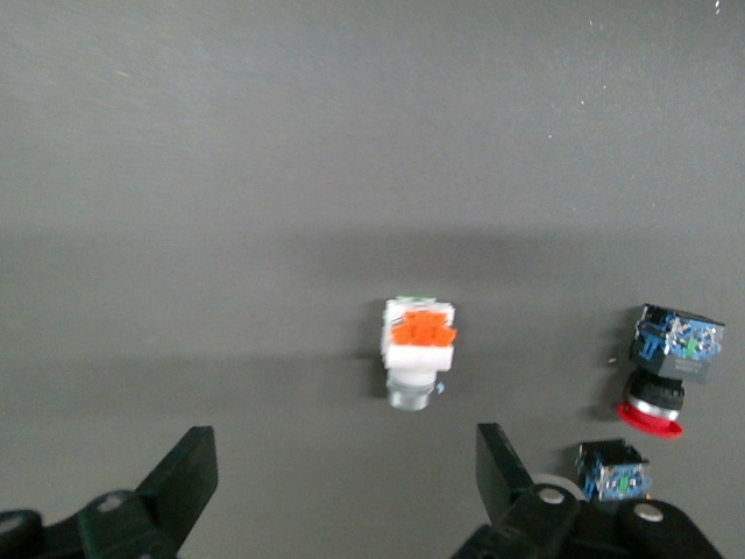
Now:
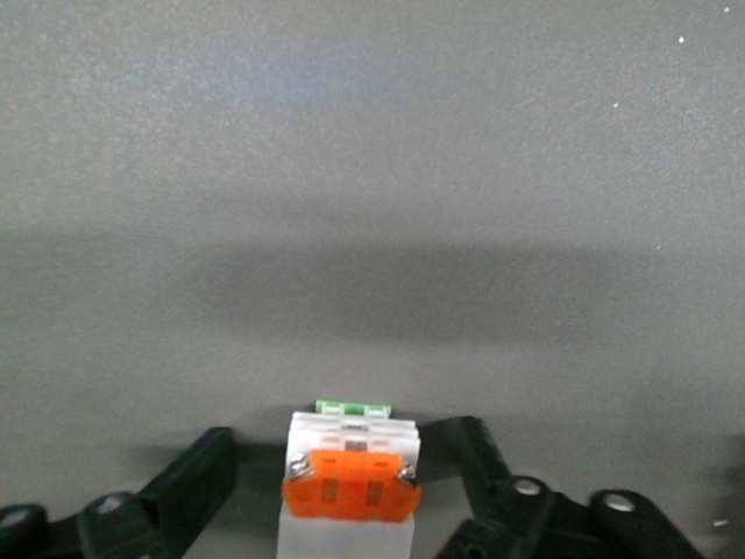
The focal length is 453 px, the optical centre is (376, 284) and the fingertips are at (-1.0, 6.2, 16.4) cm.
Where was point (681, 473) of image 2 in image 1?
[590, 333]
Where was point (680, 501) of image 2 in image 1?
[590, 348]
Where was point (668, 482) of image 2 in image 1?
[583, 339]
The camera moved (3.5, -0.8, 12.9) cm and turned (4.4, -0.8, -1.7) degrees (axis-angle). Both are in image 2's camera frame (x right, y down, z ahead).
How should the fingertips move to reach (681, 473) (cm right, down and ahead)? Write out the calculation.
In image 1: (590, 333)
Lens distortion: small
With the camera's turn undone = (590, 333) rotated by (-4.4, 0.8, 1.7) degrees = (598, 376)
Shift in y = 376 - 473 = -97 px
Pixels from centre = 376 - 284 = 92 px
Depth = (focal length * move down - pixels from centre * move ahead) / shift = (453 * (-0.8) - 92 * 12.9) / (-97) = (-362.4 - 1186.8) / (-97) = -1549.2 / (-97) = 16.0 cm
Right of the camera ≈ 10.9 cm
Down from the camera ≈ 6.8 cm
Offset = (right, down, depth) - fingertips = (10.9, 6.8, 16.0) - (-1.0, 6.2, 16.4) = (11.9, 0.6, -0.4) cm
Would the fingertips close on that exact spot? no
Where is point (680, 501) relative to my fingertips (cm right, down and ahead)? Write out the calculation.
In image 1: (590, 348)
Lens distortion: small
With the camera's turn undone = (590, 348) rotated by (-4.4, 0.8, 1.7) degrees = (598, 391)
Shift in y = 391 - 501 = -110 px
Pixels from centre = 391 - 284 = 107 px
Depth = (focal length * move down - pixels from centre * move ahead) / shift = (453 * (-0.8) - 107 * 12.9) / (-110) = (-362.4 - 1380.3) / (-110) = -1742.7 / (-110) = 15.8 cm
Right of the camera ≈ 10.8 cm
Down from the camera ≈ 7.7 cm
Offset = (right, down, depth) - fingertips = (10.8, 7.7, 15.8) - (-1.0, 6.2, 16.4) = (11.8, 1.5, -0.6) cm
Would the fingertips close on that exact spot? no
